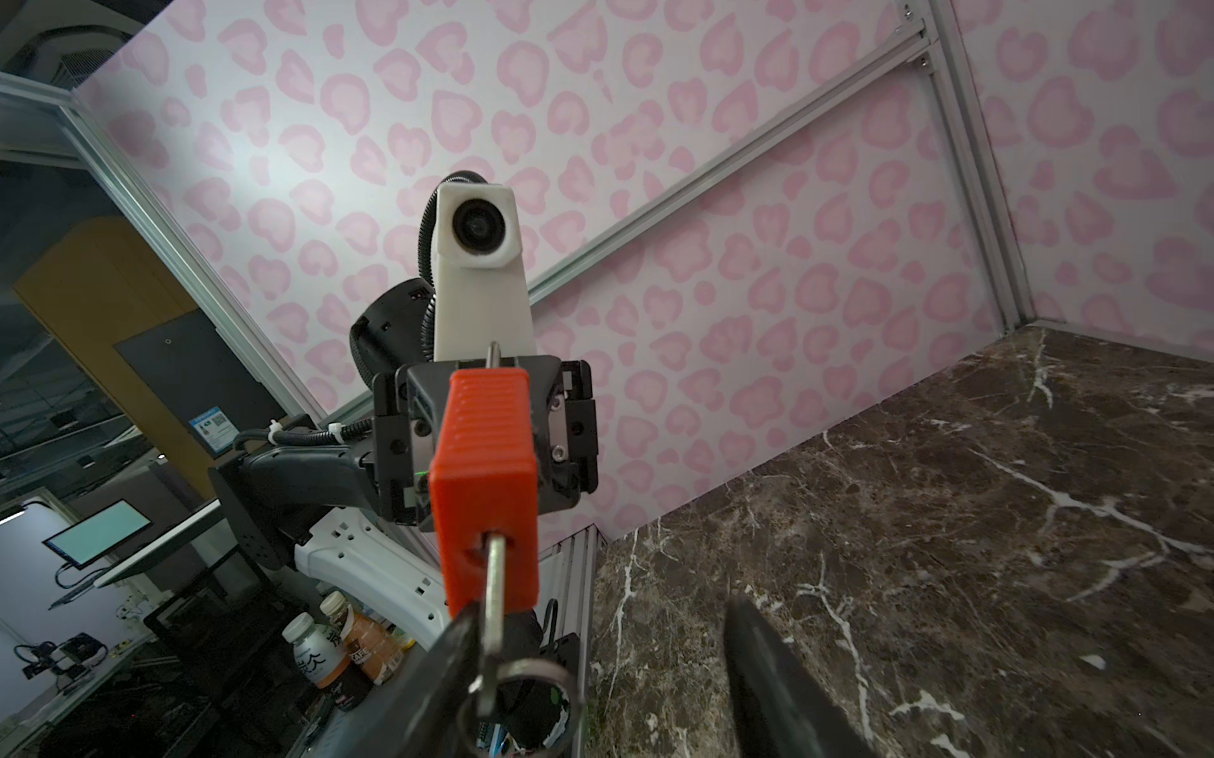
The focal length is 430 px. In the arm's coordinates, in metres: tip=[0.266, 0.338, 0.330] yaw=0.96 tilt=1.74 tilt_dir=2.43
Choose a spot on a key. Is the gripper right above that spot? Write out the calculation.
Key: at (492, 585)
Where the gripper would land: (599, 623)
Gap right in the image ≈ -0.009 m
Gap up in the image ≈ -0.009 m (measured in the arm's xy plane; from this camera angle, the point appears above the landing spot)
Image right, in the arm's axes = (cos(yaw), sin(yaw)) = (cos(0.96), sin(0.96)) = (0.574, 0.819)
Image up, in the arm's axes = (-sin(yaw), cos(yaw)) = (-0.819, 0.574)
Move = gap right · image right + gap up · image up = -0.009 · (0.574, 0.819) + (-0.009) · (-0.819, 0.574) = (0.002, -0.013) m
Target = tip + move = (0.266, 0.338) + (0.002, -0.013) = (0.268, 0.325) m
Length of the move = √(0.002² + (-0.013)²) = 0.013 m
Lined up (within 0.02 m)? 0.013 < 0.02, so yes
